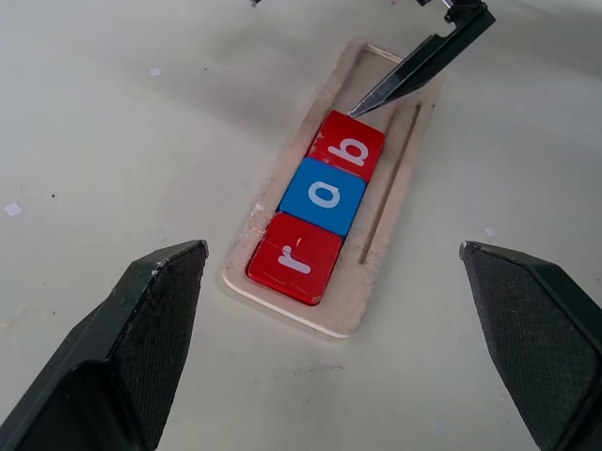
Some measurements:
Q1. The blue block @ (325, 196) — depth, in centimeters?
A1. 16.6cm

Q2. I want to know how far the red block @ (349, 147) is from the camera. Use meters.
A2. 0.179m

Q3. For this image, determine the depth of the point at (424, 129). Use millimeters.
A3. 197mm

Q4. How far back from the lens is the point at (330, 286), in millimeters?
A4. 154mm

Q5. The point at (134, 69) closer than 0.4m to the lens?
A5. Yep

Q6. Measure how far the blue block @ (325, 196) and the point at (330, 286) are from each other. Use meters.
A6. 0.040m

